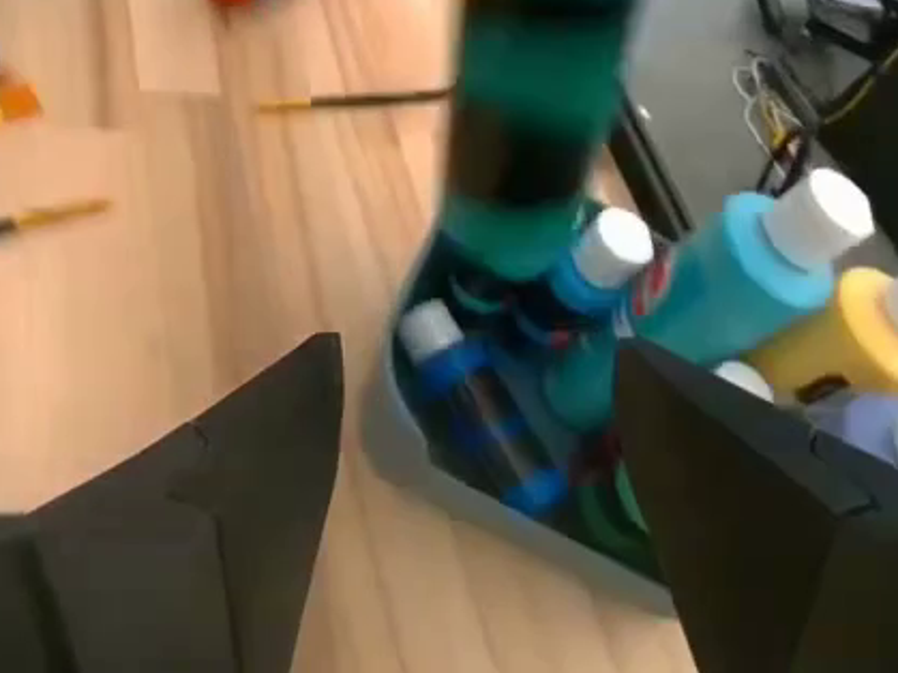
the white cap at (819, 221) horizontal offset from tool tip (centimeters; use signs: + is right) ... 11.4
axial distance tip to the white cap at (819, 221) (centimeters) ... 11.7
